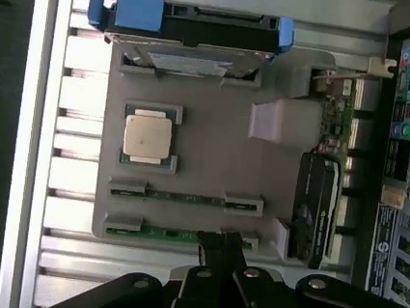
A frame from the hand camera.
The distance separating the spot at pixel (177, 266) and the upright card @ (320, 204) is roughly sixteen centimetres.
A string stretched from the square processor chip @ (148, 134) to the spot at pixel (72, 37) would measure twelve centimetres.
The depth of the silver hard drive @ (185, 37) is twenty-two centimetres.
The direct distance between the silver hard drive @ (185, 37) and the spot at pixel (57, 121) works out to twenty-one centimetres.
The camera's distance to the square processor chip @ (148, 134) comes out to thirty-five centimetres.
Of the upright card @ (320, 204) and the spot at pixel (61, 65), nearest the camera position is the upright card @ (320, 204).
